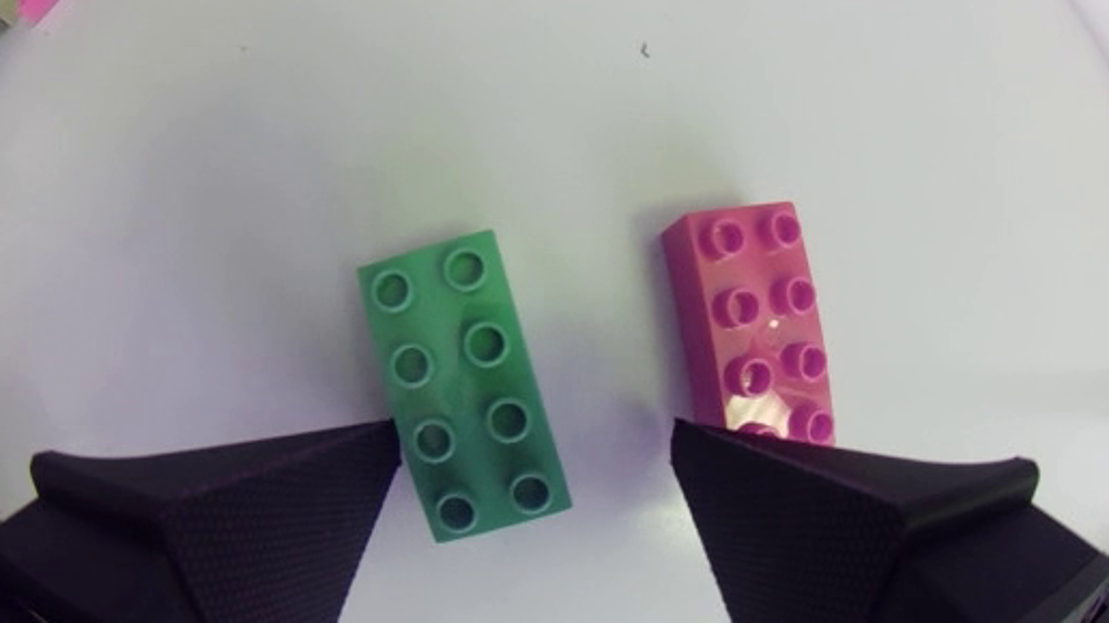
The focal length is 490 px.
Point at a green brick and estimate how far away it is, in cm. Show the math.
Location: (482, 460)
Opposite edges: (422, 250), (501, 527)
Apparent size = sqrt((501 - 422)^2 + (527 - 250)^2) = 288 px
Physical size: about 6.3 cm
Depth = focal length * physical size / apparent size = 490 * 6.3 / 288 = 10.7 cm
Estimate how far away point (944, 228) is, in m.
0.135
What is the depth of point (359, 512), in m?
0.093
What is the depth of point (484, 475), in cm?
10.0
